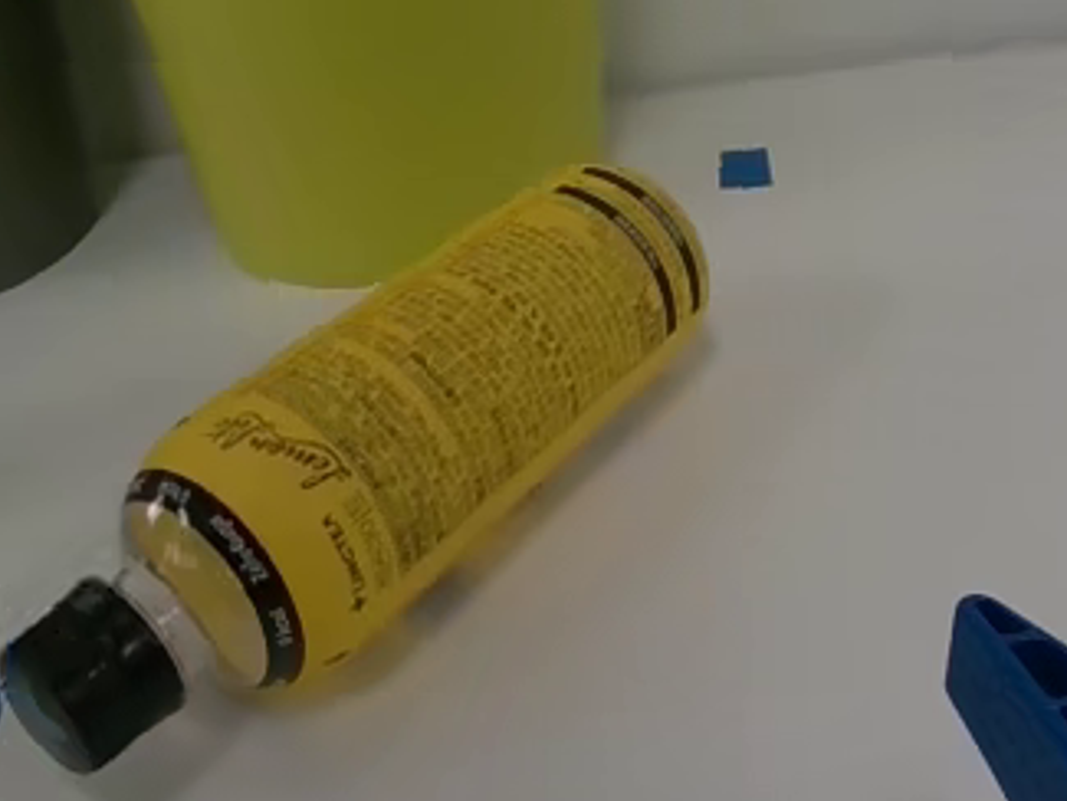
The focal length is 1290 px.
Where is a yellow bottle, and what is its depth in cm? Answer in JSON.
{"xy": [283, 523], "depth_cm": 25.5}
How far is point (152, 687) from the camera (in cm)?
24.4
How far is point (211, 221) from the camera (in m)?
0.552
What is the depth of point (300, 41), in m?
0.420
